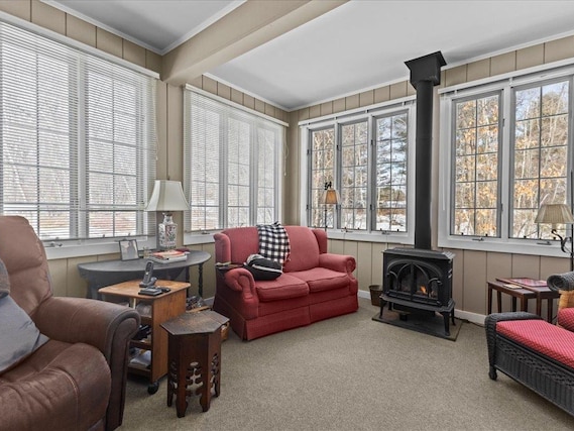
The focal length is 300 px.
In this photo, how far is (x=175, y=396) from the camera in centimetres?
192

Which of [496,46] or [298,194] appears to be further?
[298,194]

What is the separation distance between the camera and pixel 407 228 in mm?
3738

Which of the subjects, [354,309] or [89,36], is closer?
[89,36]

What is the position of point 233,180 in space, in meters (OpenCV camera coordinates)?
(-0.70, -0.47, 4.01)

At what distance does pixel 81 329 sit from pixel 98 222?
1.42m

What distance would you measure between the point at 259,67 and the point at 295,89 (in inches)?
30.8

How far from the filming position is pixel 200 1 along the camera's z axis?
2.38m

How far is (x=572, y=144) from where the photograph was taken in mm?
2701

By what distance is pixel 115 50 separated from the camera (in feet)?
9.29

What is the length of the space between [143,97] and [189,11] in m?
0.96

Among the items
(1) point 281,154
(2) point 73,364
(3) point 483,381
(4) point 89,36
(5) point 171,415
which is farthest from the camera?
(1) point 281,154

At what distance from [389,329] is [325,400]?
138 cm

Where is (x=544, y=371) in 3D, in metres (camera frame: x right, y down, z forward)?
(1.50, 0.91, 1.69)

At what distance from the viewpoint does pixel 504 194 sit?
306cm

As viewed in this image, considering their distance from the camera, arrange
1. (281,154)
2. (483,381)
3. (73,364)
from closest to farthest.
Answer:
(73,364) → (483,381) → (281,154)

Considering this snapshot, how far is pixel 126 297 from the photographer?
6.80 ft

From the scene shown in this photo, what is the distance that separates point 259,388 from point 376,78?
357 centimetres

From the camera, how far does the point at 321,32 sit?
273 cm

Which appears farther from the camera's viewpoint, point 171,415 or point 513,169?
point 513,169

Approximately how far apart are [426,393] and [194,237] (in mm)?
2689

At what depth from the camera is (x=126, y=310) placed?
5.26ft

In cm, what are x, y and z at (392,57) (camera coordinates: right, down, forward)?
(114, -169, 317)
